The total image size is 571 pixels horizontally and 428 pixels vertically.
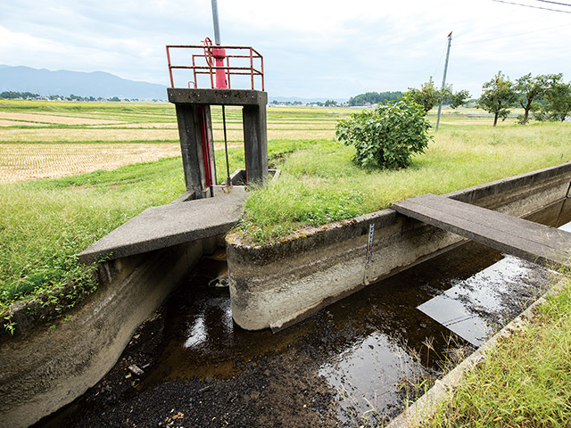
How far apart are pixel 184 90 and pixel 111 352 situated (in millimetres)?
4566

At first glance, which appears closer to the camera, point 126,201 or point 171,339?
point 171,339

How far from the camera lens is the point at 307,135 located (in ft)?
84.3

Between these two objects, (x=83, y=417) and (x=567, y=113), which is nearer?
(x=83, y=417)

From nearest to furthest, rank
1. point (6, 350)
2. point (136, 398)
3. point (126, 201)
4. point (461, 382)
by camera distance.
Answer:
point (461, 382) < point (6, 350) < point (136, 398) < point (126, 201)

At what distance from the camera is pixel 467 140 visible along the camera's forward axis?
49.2 feet

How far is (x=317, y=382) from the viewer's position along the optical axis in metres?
3.63

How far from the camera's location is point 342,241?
473cm

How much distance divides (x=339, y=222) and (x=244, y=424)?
299 cm

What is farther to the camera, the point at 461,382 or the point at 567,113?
the point at 567,113

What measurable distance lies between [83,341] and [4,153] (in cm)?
1917

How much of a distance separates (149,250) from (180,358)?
63.7 inches

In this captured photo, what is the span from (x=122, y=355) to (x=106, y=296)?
100cm

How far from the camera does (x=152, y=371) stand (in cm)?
393

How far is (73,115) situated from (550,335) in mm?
59986

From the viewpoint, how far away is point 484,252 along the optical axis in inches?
265

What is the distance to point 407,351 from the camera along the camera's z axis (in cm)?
409

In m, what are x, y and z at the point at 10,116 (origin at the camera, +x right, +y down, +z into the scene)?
(-36.42, -12.97, 39.06)

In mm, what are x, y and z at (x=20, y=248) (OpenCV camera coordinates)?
(-3315, 431, 3695)

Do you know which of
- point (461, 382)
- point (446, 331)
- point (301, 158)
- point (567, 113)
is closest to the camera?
point (461, 382)

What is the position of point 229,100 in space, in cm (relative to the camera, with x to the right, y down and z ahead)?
(-106, -219, 549)

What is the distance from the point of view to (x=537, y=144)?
42.4 ft

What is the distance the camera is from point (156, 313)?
500cm
